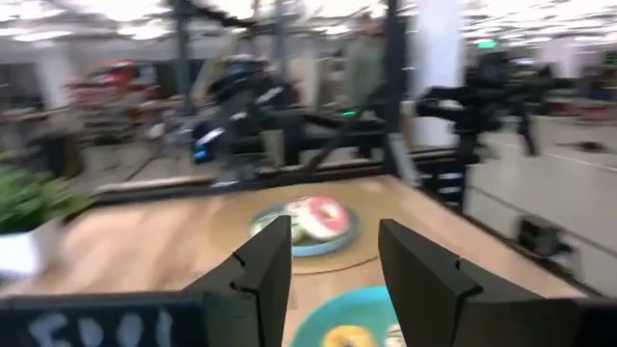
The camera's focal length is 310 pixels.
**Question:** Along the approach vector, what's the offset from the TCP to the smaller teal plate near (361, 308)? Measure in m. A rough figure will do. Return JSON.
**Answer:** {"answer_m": 0.15}

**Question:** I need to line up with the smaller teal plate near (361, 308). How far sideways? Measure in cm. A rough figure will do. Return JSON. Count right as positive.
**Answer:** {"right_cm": 4}

